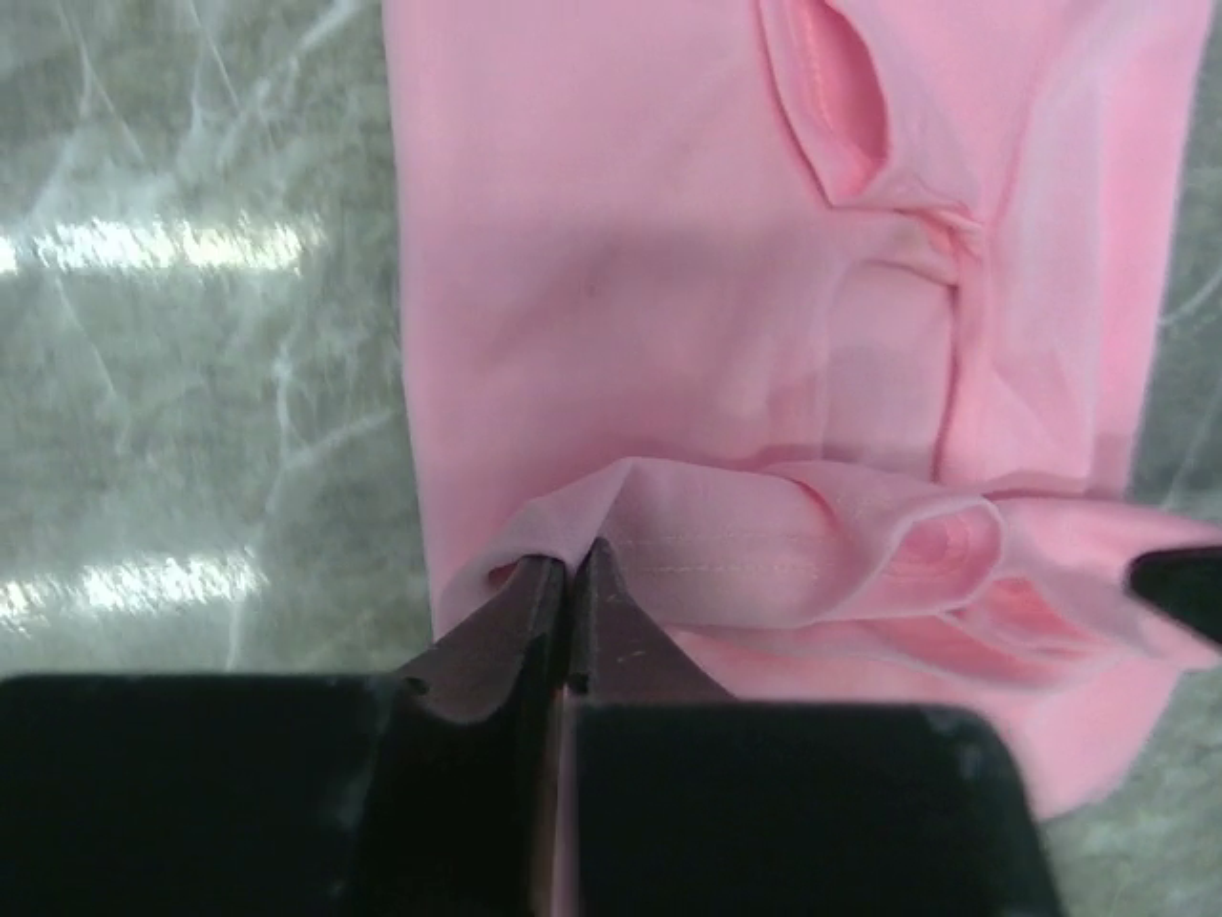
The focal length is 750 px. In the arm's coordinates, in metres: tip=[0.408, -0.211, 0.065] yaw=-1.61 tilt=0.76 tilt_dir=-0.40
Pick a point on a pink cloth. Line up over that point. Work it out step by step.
Pink cloth: pixel (783, 285)
Spot straight below the gripper: (530, 502)
Offset right in the image ≈ 0.068 m
Offset up in the image ≈ 0.056 m
Image right, in the arm's axes = (cos(yaw), sin(yaw)) = (cos(-1.61), sin(-1.61)) = (-0.039, -0.999)
Image up, in the arm's axes = (-sin(yaw), cos(yaw)) = (0.999, -0.039)
Move = offset right * image right + offset up * image up = 0.068 * (-0.039, -0.999) + 0.056 * (0.999, -0.039) = (0.053, -0.070) m
Goal = tip + move = (0.408, -0.211) + (0.053, -0.070) = (0.461, -0.281) m
Length of the move = sqrt(0.053^2 + (-0.070)^2) = 0.088 m
Lined up before the move (within 0.02 m)? 0.088 >= 0.02, so no
